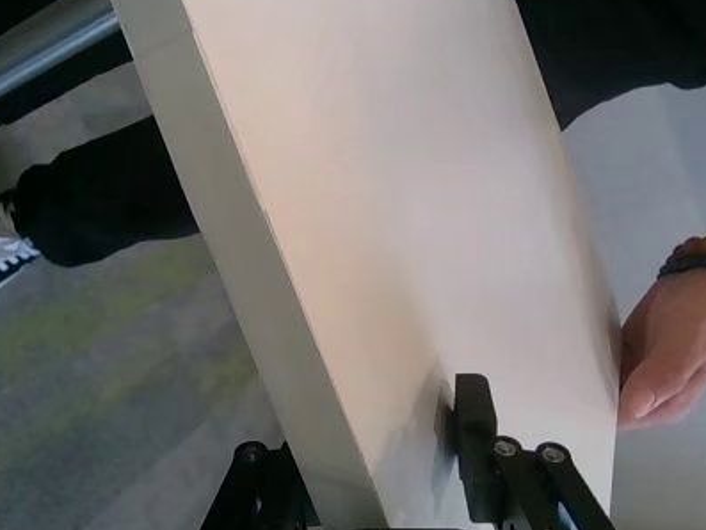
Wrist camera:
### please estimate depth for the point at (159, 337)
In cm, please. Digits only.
122.3

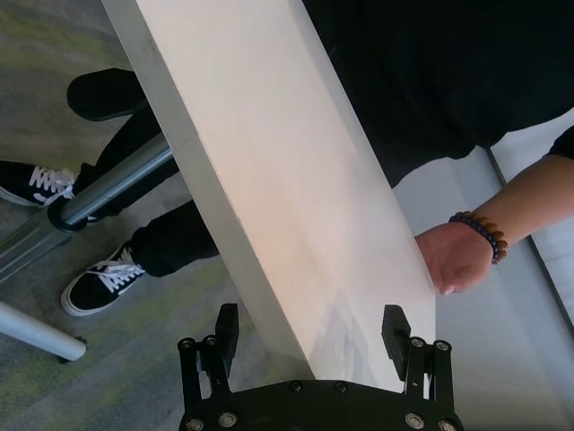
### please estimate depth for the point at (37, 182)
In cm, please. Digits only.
81.7

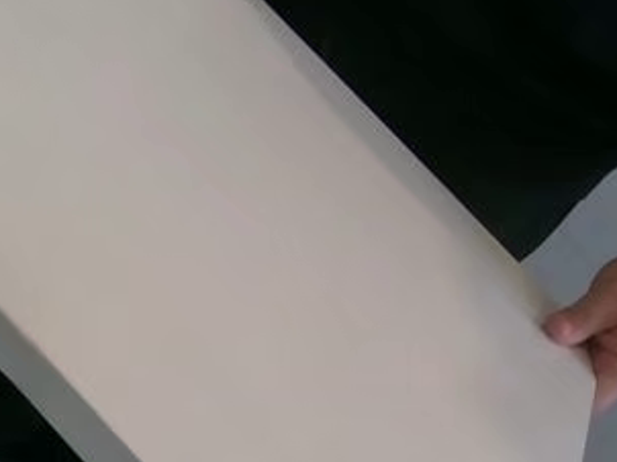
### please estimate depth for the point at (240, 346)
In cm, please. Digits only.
27.4

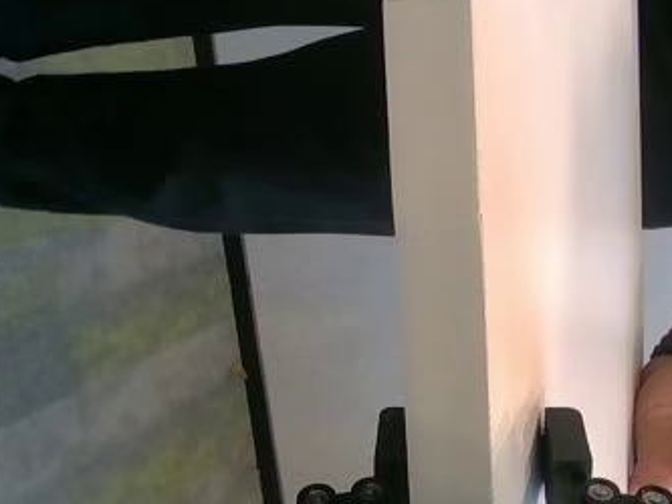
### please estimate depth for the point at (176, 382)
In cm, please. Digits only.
139.1

